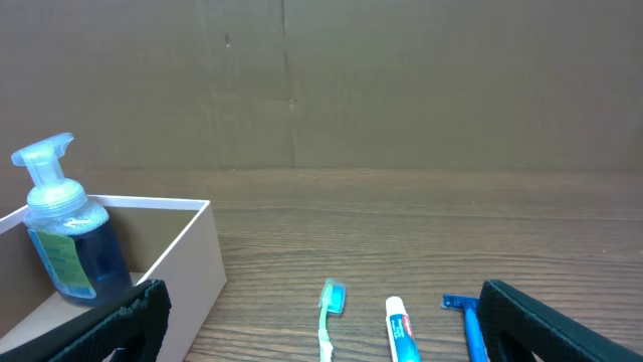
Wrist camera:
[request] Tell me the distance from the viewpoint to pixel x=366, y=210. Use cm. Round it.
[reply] 49 cm or so.
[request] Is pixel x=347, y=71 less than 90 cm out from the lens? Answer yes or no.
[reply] yes
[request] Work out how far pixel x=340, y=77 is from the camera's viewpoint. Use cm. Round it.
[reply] Pixel x=340, y=77 sits about 56 cm away.
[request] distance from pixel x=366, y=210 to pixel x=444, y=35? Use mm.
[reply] Approximately 308 mm.
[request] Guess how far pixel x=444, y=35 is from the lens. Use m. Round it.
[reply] 0.52 m, roughly.
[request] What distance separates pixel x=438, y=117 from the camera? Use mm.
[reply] Pixel x=438, y=117 sits about 579 mm away.
